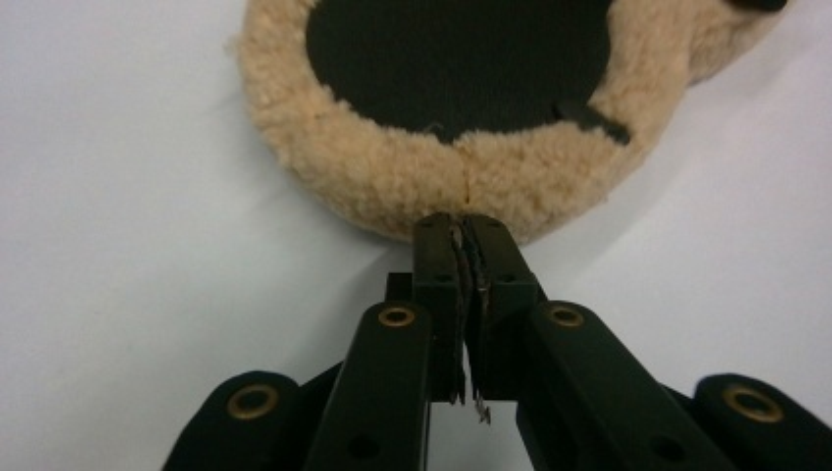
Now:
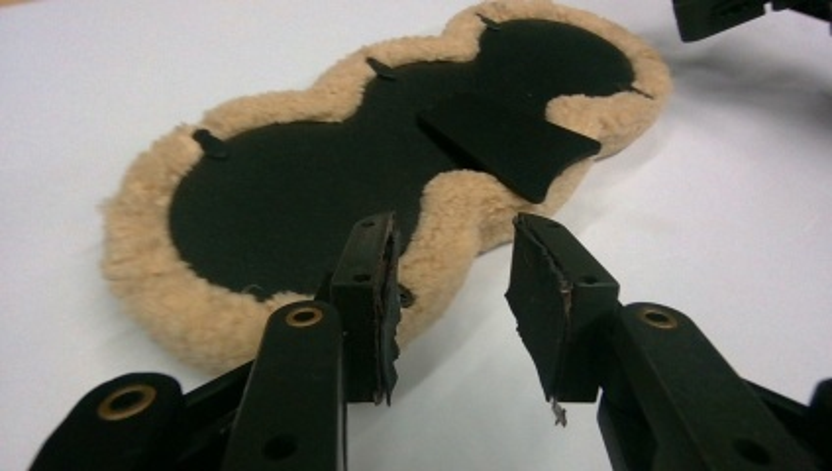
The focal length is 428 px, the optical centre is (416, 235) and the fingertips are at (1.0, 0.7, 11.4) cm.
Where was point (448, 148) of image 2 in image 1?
out of view
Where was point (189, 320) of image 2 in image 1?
[372, 165]
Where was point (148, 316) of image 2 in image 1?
[321, 163]
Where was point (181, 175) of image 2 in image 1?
[310, 7]
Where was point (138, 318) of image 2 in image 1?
[309, 167]
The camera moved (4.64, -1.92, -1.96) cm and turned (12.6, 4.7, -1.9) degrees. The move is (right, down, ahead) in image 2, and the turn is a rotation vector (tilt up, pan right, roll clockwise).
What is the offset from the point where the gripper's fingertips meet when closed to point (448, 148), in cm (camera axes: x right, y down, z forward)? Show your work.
Match in image 1: out of view, so can't triangulate
Depth: about 18.1 cm
Right of the camera = (x - centre x) * depth / focal length = (448 - 416) * 18.1 / 428 = 1.4 cm
Down from the camera = (y - centre y) * depth / focal length = (148 - 235) * 18.1 / 428 = -3.7 cm
From the fingertips = (right, down, depth) - fingertips = (1.4, -3.7, 18.1) - (1.0, 0.7, 11.4) = (0.4, -4.4, 6.7) cm
Between the fingers? no
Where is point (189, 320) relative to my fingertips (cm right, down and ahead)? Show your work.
Match in image 1: (372, 165)
Lens distortion: small
Without the rotation = (372, 165) rotated by (-12.6, -4.7, 1.9) degrees = (338, 258)
Parallax in x = 338 - 189 = 149 px
Pixels from centre = 338 - 416 = -78 px
Depth = (focal length * move right - pixels from centre * move ahead) / parallax = (428 * 4.64 - (-78) * (-1.96)) / 149 = (1985.92 - 152.88) / 149 = 1833.04 / 149 = 12.3 cm
Right of the camera = (x - centre x) * depth / focal length = (189 - 416) * 12.3 / 428 = -6.5 cm
Down from the camera = (y - centre y) * depth / focal length = (320 - 235) * 12.3 / 428 = 2.4 cm
From the fingertips = (right, down, depth) - fingertips = (-6.5, 2.4, 12.3) - (1.0, 0.7, 11.4) = (-7.5, 1.7, 0.9) cm
Between the fingers? no
